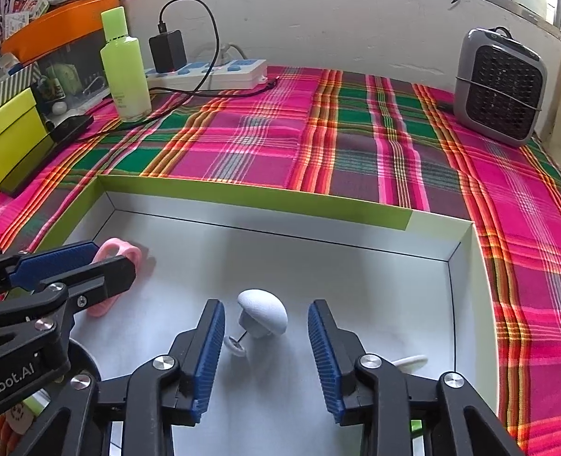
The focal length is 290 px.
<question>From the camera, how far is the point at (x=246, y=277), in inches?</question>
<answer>About 6.0 inches.</answer>
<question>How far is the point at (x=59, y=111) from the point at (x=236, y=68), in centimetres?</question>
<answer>About 37.8 centimetres.</answer>
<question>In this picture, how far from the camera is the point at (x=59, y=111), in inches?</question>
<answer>About 15.7 inches.</answer>
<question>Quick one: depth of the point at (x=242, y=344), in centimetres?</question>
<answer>About 12.6 centimetres.</answer>
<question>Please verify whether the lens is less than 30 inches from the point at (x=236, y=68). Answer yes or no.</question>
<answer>Yes.</answer>
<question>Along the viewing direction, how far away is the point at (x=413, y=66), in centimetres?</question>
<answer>About 42.6 centimetres.</answer>
